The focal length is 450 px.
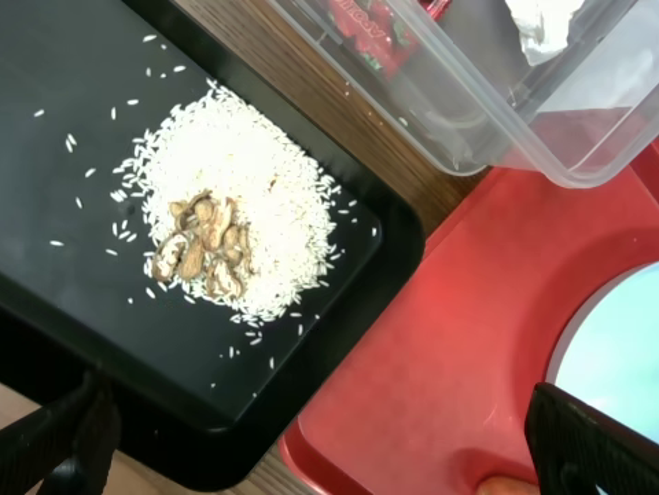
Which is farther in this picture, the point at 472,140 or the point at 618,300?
the point at 618,300

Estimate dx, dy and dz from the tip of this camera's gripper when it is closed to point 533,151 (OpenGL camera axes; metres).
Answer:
(0.077, 0.069, -0.068)

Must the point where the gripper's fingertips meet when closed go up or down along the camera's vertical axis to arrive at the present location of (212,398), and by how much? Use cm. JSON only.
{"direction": "down", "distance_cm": 5.5}

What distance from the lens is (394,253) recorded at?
250mm

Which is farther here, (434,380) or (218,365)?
(434,380)

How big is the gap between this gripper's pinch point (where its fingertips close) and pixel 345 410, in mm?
197

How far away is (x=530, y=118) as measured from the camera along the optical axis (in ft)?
0.838

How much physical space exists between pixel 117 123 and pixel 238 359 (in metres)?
0.145

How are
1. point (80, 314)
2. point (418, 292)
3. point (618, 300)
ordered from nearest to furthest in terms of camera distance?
point (80, 314) < point (418, 292) < point (618, 300)

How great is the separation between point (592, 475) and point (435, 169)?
0.211 metres

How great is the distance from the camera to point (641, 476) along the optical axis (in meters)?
0.062

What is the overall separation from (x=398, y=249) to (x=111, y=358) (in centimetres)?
17.2

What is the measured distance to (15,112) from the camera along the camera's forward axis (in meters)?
0.217

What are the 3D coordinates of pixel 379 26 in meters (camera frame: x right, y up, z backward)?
(0.026, 0.114, -0.229)

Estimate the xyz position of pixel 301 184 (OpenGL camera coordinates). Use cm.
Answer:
(-1.6, 3.4, -24.5)

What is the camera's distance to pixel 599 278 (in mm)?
299

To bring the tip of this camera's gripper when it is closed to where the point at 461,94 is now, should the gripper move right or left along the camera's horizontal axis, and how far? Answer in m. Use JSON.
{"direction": "right", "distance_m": 0.051}

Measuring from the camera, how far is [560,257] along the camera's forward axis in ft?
0.953

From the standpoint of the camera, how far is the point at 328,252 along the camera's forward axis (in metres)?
0.259

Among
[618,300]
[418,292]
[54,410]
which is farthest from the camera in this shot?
[618,300]

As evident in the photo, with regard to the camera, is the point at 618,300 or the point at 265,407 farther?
the point at 618,300

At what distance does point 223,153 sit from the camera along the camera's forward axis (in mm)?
233

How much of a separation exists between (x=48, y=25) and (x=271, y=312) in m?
0.185

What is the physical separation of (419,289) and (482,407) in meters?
0.097

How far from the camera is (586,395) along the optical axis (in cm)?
31.2

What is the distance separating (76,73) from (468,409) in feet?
0.996

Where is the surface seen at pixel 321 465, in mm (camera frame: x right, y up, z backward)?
(-5, -137, -279)
